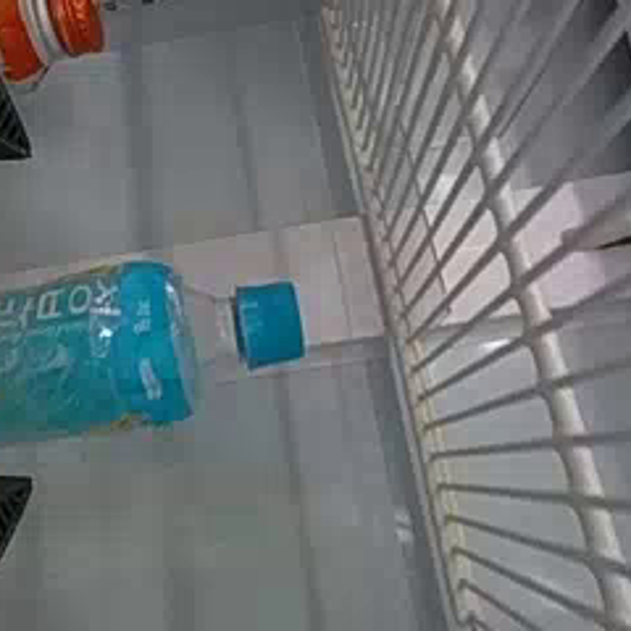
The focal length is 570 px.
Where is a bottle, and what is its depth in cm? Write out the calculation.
Position in the image: (69, 358)
Endpoints: (16, 292), (37, 440)
Size in pixels = √((37 − 16)² + (440 − 292)²) = 149 px
Actual size ≈ 5.5 cm
Distance from the camera = focal length × actual size ÷ size in pixels = 570 × 5.5 ÷ 149 = 21.0 cm
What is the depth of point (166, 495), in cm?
35.8
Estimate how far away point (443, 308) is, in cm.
27.1
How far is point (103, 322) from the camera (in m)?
0.197
